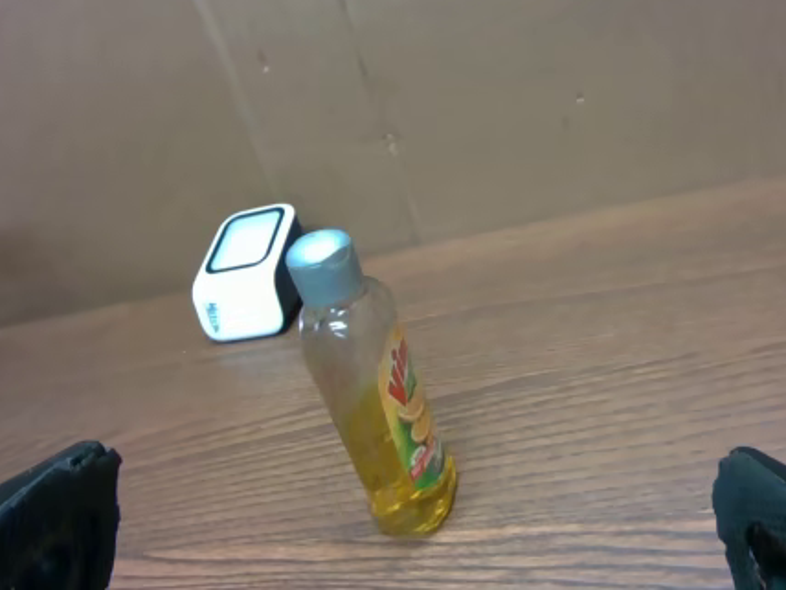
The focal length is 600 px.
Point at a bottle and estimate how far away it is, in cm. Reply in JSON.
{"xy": [366, 377], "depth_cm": 27.8}
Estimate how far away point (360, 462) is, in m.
0.302
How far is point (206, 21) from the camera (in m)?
0.587
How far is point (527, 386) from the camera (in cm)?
39.6
